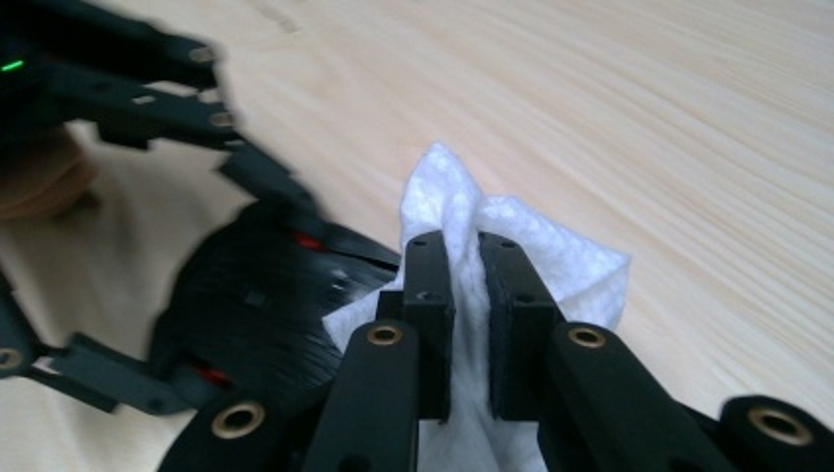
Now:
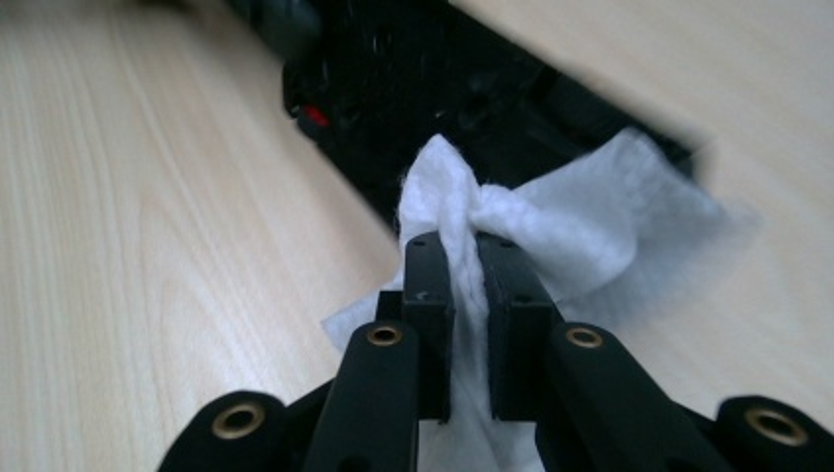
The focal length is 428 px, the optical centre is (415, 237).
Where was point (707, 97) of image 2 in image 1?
[665, 226]
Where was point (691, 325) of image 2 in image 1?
out of view
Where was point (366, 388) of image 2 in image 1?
on the gripper
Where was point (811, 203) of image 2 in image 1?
[800, 353]
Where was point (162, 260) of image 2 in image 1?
out of view
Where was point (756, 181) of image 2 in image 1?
[737, 331]
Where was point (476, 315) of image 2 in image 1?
moved
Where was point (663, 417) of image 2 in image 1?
on the gripper
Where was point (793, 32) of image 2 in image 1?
[730, 135]
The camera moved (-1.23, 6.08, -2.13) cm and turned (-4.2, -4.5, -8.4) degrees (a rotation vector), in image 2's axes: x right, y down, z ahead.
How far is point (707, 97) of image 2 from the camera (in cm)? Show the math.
Match in image 1: (665, 226)
Lens distortion: small
With the camera's turn undone = (665, 226) rotated by (4.2, 4.5, 8.4) degrees = (714, 234)
Disparity in y = 234 - 97 = 137 px
Pixels from centre = 234 - 237 = -3 px
Depth = (focal length * move down - pixels from centre * move ahead) / disparity = (428 * 6.08 - (-3) * (-2.13)) / 137 = (2602.24 - 6.39) / 137 = 2595.85 / 137 = 18.9 cm
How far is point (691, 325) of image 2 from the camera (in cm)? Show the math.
Match in image 1: out of view, so can't triangulate
Depth: about 13.6 cm
